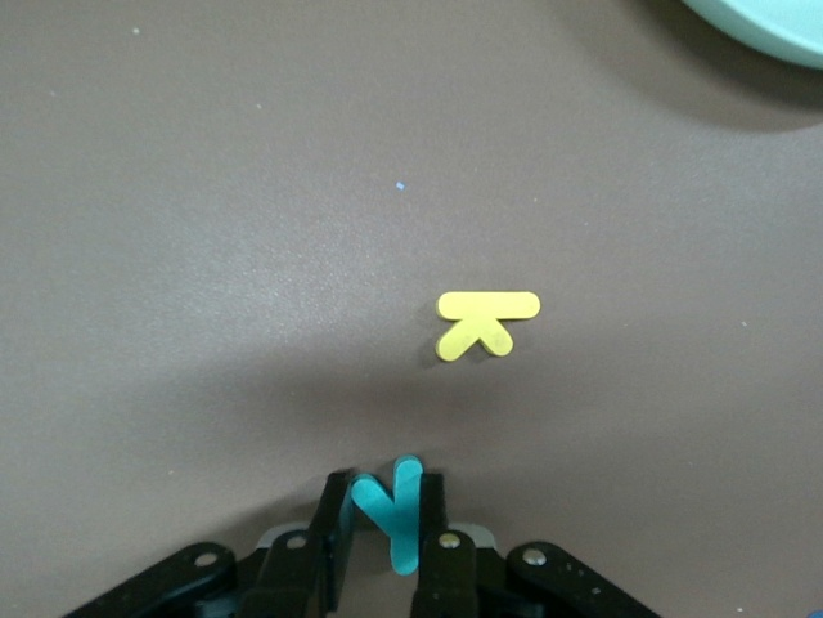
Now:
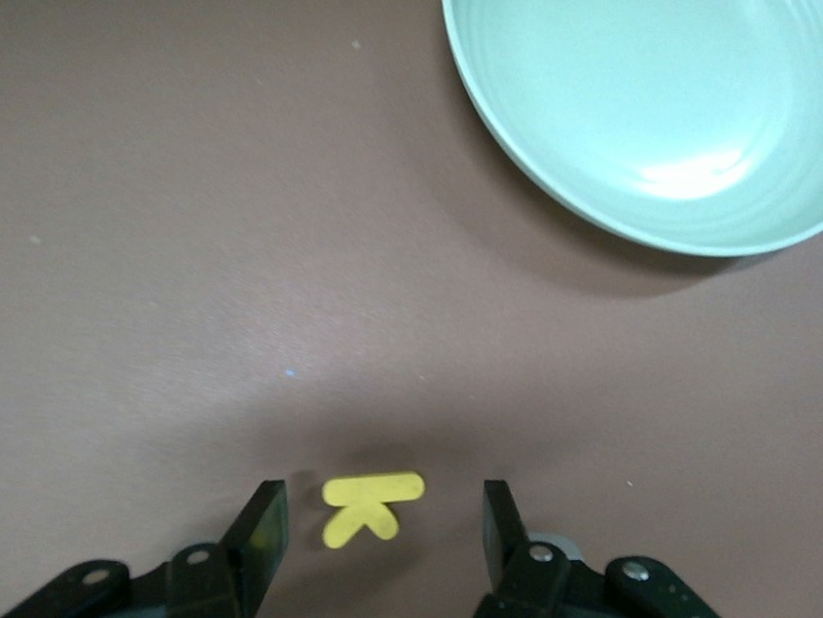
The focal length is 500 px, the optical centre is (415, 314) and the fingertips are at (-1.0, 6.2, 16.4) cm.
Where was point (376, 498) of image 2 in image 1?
[491, 313]
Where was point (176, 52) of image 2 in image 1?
out of view
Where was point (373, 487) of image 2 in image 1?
[489, 302]
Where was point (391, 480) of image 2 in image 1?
[508, 296]
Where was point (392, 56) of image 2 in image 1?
out of view
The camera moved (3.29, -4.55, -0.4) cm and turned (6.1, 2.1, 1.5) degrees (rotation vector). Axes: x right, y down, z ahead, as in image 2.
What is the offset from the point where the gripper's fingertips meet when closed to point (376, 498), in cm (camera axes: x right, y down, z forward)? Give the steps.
Same point in image 1: (491, 313)
Lens distortion: small
Without the rotation = (491, 313) rotated by (-6.1, -2.1, -1.5) degrees = (473, 365)
Parallax in y = 365 - 498 = -133 px
Pixels from centre = 365 - 314 = 51 px
Depth = (focal length * move down - pixels from centre * move ahead) / parallax = (500 * (-4.55) - 51 * (-0.4)) / (-133) = (-2275 - (-20.4)) / (-133) = -2254.6 / (-133) = 17.0 cm
Right of the camera = (x - centre x) * depth / focal length = (376 - 415) * 17.0 / 500 = -1.3 cm
Down from the camera = (y - centre y) * depth / focal length = (498 - 314) * 17.0 / 500 = 6.3 cm
Offset = (right, down, depth) - fingertips = (-1.3, 6.3, 17.0) - (-1.0, 6.2, 16.4) = (-0.3, 0.1, 0.6) cm
Would the fingertips close on that exact spot? maybe
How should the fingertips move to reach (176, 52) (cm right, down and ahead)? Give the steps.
Same point in image 1: out of view, so can't triangulate
Depth: about 18.6 cm
Right of the camera: about -9.0 cm
Down from the camera: about -9.9 cm
Offset = (right, down, depth) - fingertips = (-9.0, -9.9, 18.6) - (-1.0, 6.2, 16.4) = (-8.0, -16.1, 2.2) cm
Would the fingertips close on that exact spot? no
